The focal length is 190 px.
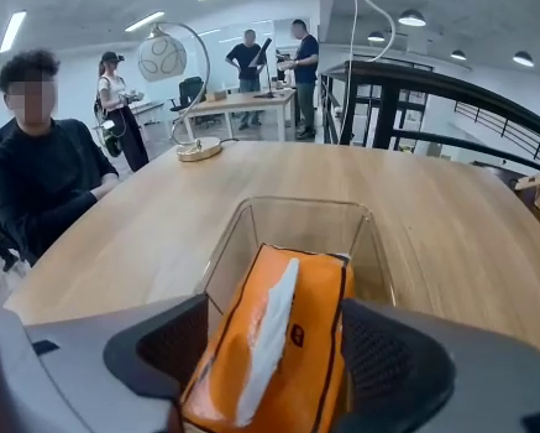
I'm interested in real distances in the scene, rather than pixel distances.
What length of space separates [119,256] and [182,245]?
0.120m

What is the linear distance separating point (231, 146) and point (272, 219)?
0.476m

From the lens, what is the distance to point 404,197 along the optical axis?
33.1 cm

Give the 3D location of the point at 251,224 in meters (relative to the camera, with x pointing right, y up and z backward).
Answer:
(-0.021, -0.009, -0.211)

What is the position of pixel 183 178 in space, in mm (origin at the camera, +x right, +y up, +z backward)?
(-223, 96, -452)

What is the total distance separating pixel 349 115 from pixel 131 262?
75.5 centimetres

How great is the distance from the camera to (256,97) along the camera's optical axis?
160.1cm

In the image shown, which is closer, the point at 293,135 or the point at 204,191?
the point at 204,191

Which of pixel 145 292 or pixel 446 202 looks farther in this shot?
pixel 446 202

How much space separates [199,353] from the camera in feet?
0.262

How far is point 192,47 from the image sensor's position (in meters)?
3.680

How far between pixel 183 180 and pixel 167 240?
21.2 cm

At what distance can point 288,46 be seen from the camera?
3.464 metres

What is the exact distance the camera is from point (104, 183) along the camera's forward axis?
0.611m

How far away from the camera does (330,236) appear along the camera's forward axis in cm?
20.2

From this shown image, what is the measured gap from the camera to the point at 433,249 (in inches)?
9.17

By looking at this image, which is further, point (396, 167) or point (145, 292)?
point (396, 167)

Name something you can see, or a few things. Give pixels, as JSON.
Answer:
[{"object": "orange tissue pack", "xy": [270, 354]}, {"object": "clear plastic holder", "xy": [300, 208]}]
